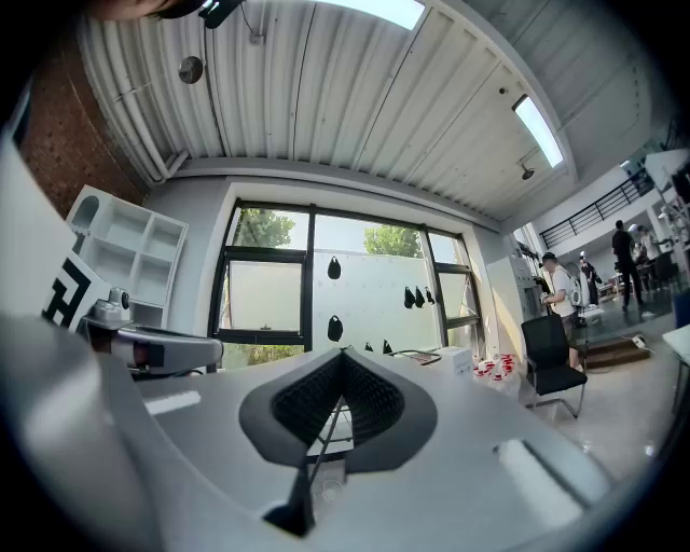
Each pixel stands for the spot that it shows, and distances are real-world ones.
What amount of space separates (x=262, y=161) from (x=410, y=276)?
2.243 m

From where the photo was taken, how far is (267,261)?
5.250 feet

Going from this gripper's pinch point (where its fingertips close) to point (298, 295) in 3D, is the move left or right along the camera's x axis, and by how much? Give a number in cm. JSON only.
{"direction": "left", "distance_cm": 49.1}

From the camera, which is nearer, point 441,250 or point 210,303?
point 210,303

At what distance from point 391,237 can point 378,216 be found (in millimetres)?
349

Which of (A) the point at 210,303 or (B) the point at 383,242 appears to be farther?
(B) the point at 383,242

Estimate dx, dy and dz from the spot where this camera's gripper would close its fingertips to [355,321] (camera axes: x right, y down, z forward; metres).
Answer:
(0.109, 0.498, 1.569)

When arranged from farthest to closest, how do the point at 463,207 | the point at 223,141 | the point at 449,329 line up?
1. the point at 463,207
2. the point at 449,329
3. the point at 223,141

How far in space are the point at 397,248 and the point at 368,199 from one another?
2.480 ft

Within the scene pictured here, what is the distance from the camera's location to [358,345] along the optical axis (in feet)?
5.252

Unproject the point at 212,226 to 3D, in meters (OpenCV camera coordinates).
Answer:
(-1.225, -0.396, 1.236)

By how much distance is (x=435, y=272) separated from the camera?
2080mm

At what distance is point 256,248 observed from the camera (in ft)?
5.116

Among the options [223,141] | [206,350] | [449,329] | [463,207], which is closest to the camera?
[206,350]

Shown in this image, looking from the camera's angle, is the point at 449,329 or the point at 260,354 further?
the point at 449,329

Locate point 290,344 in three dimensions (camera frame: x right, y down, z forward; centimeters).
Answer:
(-49.8, 67.6, 135.7)

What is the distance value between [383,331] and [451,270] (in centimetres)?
148.0

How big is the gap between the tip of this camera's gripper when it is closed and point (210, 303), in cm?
170.5

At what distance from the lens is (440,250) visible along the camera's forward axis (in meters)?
2.425

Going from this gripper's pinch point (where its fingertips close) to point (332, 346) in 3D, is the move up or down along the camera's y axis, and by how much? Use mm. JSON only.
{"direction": "down", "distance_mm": 715}

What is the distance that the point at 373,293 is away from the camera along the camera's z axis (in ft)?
6.012

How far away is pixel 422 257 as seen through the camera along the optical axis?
2.228 metres

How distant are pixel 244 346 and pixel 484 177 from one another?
3559 mm

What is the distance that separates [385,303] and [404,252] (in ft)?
2.587

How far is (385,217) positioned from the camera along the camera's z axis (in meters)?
2.193

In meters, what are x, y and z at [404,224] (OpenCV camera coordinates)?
(0.871, -0.664, 2.276)

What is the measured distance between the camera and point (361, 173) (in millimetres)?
1789
